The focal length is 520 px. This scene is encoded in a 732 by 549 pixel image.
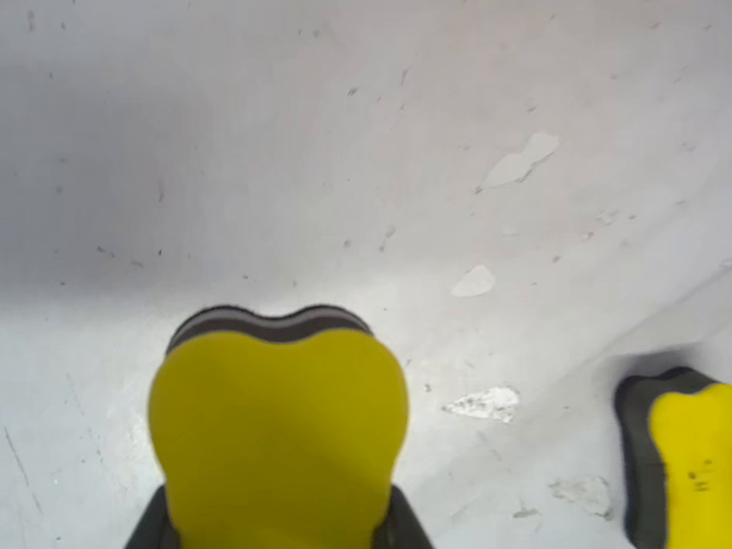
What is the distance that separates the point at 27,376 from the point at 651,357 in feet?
0.788

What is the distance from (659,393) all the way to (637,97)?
105mm

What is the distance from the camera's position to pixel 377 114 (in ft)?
0.626

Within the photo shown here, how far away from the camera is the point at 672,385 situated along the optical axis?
0.223m

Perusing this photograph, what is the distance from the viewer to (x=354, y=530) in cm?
8.3

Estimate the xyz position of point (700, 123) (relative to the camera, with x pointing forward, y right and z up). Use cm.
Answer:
(22.4, 12.9, 5.7)

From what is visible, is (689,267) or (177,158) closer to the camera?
(177,158)

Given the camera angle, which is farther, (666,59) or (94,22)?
(666,59)

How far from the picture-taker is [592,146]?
21.4 cm

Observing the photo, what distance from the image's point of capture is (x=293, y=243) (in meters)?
0.191

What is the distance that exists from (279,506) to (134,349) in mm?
125

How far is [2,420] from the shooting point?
0.175 metres

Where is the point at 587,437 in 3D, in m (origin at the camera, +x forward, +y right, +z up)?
(0.232, 0.085, -0.059)

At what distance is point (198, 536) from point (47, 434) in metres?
0.137

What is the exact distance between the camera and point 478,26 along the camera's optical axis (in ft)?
0.640

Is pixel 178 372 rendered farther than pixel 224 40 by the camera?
No

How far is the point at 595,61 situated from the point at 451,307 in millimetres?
104

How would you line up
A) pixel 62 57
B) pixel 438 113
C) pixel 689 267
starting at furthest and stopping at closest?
pixel 689 267
pixel 438 113
pixel 62 57

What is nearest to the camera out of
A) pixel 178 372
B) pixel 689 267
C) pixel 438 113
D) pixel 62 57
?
pixel 178 372

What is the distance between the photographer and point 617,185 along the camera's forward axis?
0.718 ft

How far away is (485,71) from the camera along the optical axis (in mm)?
198

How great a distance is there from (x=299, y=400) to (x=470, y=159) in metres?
0.145

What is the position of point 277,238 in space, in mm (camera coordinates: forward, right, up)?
(189, -34, 13)
